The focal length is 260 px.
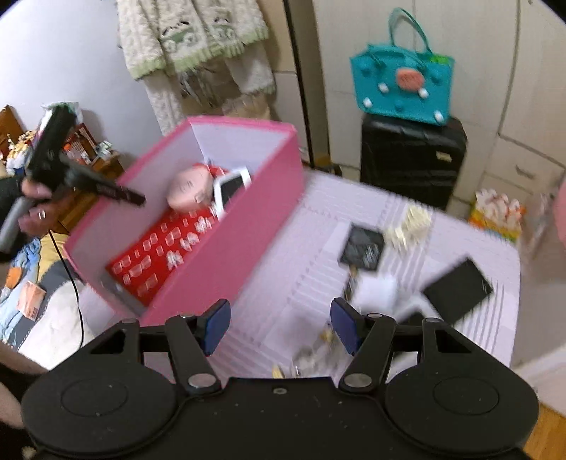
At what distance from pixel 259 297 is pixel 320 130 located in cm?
125.6

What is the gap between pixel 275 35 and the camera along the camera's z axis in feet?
2.953

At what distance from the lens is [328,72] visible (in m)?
0.844

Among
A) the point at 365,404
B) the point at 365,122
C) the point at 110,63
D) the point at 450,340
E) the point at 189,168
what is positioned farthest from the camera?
the point at 110,63

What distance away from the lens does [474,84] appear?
56.8cm

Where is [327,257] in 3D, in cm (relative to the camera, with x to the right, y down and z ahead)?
(5.9, 1.5, 32.9)

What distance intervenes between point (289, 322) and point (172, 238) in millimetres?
213

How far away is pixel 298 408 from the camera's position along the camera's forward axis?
4.8 cm

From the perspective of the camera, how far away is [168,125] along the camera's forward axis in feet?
3.010

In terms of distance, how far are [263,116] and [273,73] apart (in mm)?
244

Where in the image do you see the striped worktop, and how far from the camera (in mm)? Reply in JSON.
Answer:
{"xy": [283, 283], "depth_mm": 318}

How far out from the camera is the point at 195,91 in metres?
1.307

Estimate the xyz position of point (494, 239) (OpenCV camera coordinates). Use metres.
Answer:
(0.315, -0.009, 0.294)

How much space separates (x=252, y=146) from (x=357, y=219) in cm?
18.8

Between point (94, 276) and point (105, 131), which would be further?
point (105, 131)

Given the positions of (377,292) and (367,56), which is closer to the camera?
(377,292)

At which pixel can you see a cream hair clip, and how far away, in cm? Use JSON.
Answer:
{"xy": [410, 223], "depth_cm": 28.1}

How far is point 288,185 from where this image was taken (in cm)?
34.8

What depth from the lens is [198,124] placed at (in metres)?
0.388

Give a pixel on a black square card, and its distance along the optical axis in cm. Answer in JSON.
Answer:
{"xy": [363, 248], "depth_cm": 31.8}
